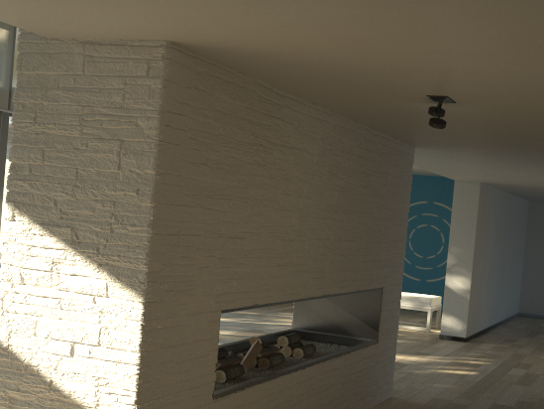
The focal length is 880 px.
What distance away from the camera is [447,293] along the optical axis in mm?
10622

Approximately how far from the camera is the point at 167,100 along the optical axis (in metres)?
3.42

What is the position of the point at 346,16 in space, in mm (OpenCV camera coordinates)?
(228, -571, 2699)

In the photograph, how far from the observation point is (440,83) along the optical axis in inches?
148

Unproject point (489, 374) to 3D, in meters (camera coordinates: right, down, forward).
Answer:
(2.08, 1.62, 8.22)

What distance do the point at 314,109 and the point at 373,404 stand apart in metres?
2.53

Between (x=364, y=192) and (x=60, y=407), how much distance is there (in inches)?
110

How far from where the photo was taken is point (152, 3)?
2.80 m

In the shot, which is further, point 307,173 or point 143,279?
point 307,173

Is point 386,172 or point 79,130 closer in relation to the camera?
point 79,130

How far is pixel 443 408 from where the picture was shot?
6476mm

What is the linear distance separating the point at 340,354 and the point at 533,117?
200 centimetres

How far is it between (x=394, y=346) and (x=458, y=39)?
4.25 metres

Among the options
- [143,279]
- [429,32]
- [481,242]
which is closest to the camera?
[429,32]

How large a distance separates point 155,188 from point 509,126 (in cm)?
242

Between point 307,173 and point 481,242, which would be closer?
point 307,173

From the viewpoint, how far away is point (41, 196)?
3.59 metres

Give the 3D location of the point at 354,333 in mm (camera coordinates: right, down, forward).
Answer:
(604, 943, 6395)

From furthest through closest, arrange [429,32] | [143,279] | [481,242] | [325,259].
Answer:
[481,242]
[325,259]
[143,279]
[429,32]

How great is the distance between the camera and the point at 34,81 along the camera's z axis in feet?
11.9

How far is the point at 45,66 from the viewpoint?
361 centimetres

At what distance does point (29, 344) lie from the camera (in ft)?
11.8

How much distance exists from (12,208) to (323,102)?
5.92ft
